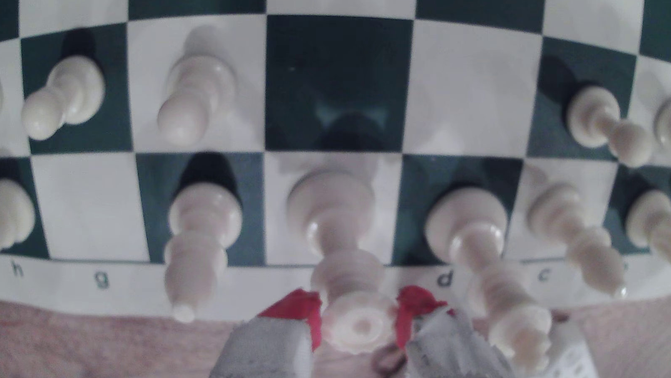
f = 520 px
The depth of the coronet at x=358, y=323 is 110 mm.
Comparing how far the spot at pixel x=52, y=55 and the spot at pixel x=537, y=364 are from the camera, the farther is the spot at pixel x=52, y=55.
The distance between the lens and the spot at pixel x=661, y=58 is 133 mm.
